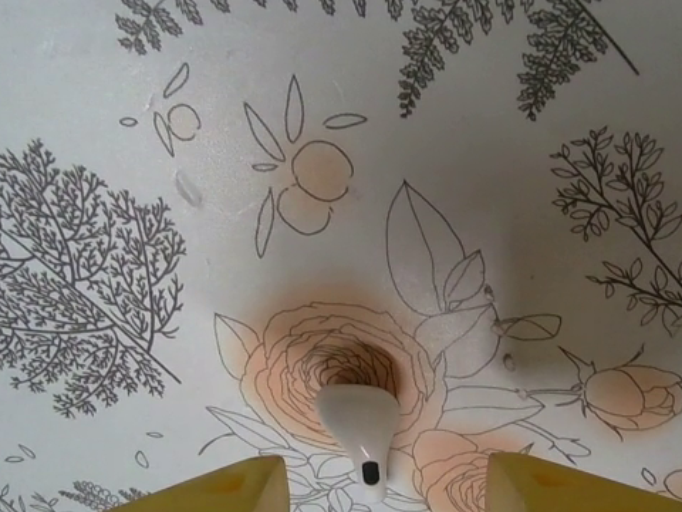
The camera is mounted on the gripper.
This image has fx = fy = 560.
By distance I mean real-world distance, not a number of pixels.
Input: Measure how far the spot at column 299, row 94 and the spot at column 408, row 508 are from each other. Reply in plain English.
Output: Measured point to point, the spot at column 299, row 94 and the spot at column 408, row 508 are 9.4 cm apart.
Input: I'd like the distance from the camera to the spot at column 101, row 19. Reply in plain English.
Output: The spot at column 101, row 19 lies at roughly 9.0 cm from the camera.
Input: Give the depth of the spot at column 264, row 285 relative to the camera. Reply in plain English.
Output: The spot at column 264, row 285 has a depth from the camera of 10.6 cm.
Input: Looking at this photo, what's the depth of the spot at column 644, row 424? Reply in plain English.
Output: The spot at column 644, row 424 sits 10.4 cm from the camera.
Input: Please tell me the depth of the spot at column 408, row 508 as seen from the camera. Reply in plain English.
Output: The spot at column 408, row 508 sits 12.6 cm from the camera.
Input: Compute the depth of the spot at column 299, row 94 in camera coordinates. Reply in plain English.
Output: The depth at the spot at column 299, row 94 is 8.9 cm.
Input: Tell me which of the spot at column 550, row 74 and the spot at column 459, row 394 is more distant from the lens. Reply in plain English.
Output: Of the spot at column 550, row 74 and the spot at column 459, row 394, the more distant from the viewpoint is the spot at column 459, row 394.
